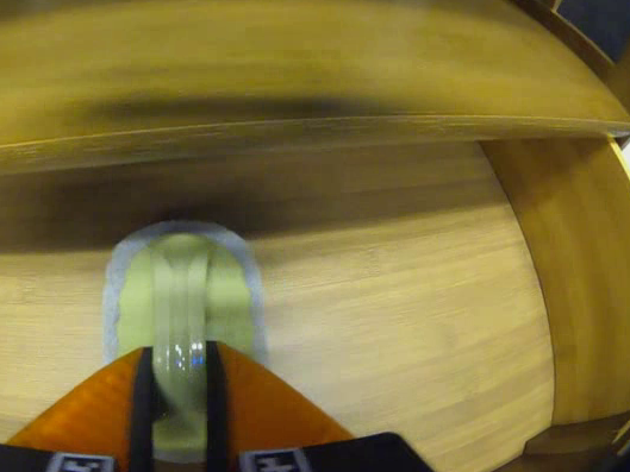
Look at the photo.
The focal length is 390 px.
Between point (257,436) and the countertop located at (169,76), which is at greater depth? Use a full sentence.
Checking point (257,436) against the countertop located at (169,76), the farther from the camera turns out to be the countertop located at (169,76).
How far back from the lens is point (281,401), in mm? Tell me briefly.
Point (281,401) is at a depth of 104 mm.
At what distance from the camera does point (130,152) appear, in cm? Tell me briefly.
The distance between the lens and point (130,152) is 9.6 cm.
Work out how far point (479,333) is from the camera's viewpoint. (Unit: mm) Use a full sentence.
In this image, the depth of point (479,333) is roughly 224 mm.
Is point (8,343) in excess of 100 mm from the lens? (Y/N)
Y
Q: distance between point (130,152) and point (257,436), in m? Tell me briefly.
As the crow flies, point (130,152) to point (257,436) is 0.094 m.
